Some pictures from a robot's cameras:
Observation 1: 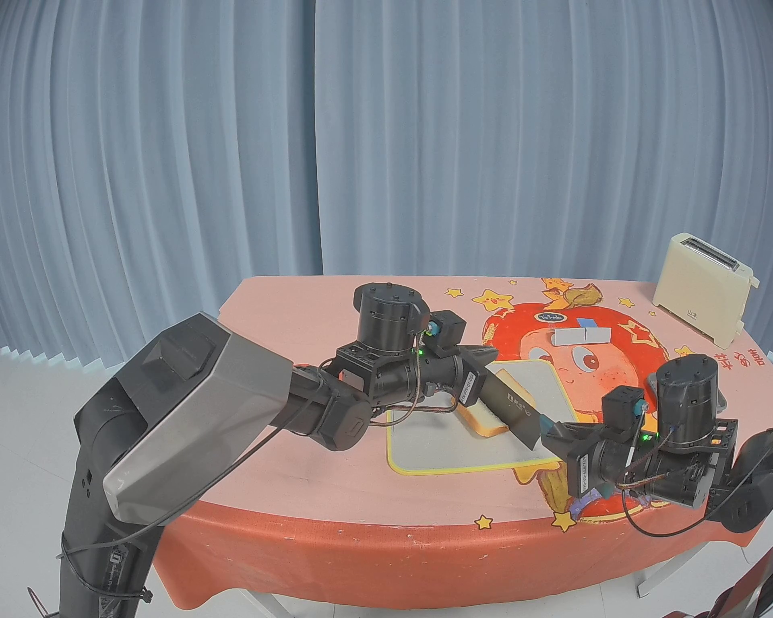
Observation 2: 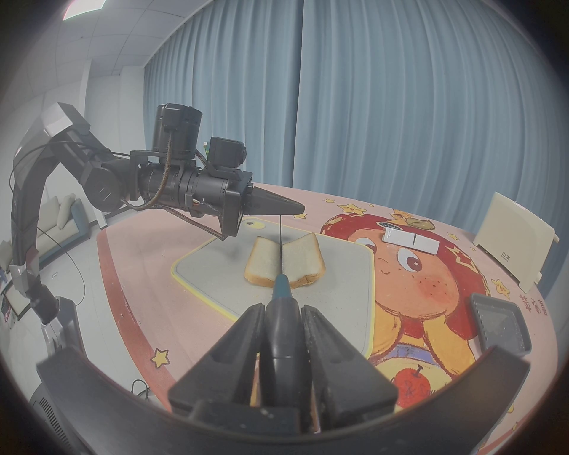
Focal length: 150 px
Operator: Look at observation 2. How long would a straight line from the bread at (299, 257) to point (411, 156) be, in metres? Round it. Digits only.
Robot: 0.97
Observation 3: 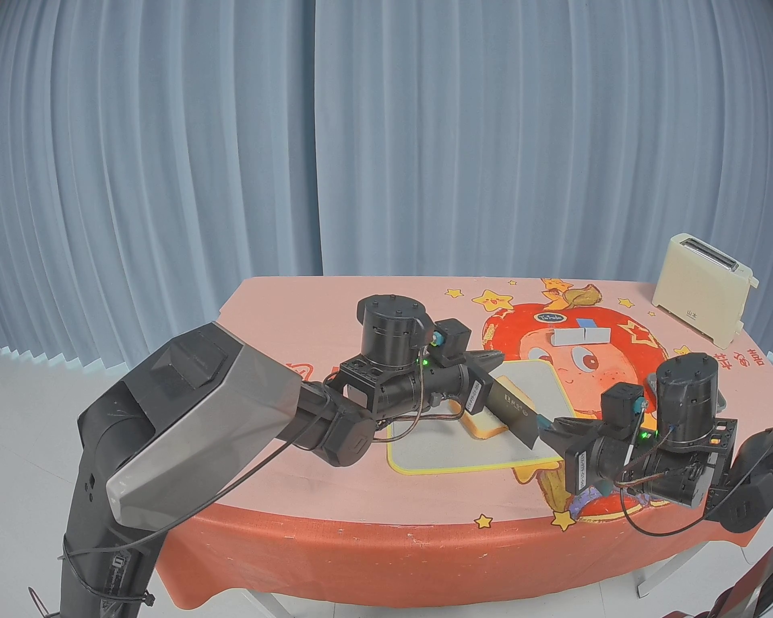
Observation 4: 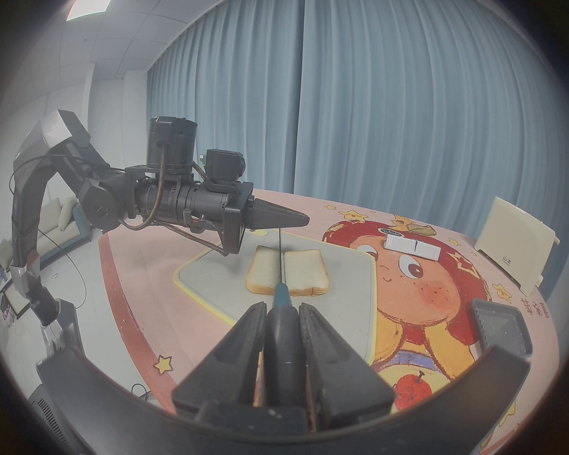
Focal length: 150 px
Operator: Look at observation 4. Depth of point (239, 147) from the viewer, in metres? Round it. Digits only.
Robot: 1.23
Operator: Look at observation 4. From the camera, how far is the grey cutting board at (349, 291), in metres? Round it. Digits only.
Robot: 0.17
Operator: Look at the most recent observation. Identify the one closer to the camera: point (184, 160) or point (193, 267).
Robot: point (184, 160)
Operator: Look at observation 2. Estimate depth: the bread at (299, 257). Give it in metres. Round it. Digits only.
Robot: 0.19
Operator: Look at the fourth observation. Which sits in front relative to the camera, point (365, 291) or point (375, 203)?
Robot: point (365, 291)
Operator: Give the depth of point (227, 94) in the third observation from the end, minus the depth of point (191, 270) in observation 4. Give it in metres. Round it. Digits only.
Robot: 0.79
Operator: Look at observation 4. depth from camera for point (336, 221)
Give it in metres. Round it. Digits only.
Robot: 0.37
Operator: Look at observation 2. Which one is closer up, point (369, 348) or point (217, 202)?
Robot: point (369, 348)
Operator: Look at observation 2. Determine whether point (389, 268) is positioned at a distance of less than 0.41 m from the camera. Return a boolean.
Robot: true
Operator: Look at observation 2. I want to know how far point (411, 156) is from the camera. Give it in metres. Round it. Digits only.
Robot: 0.68
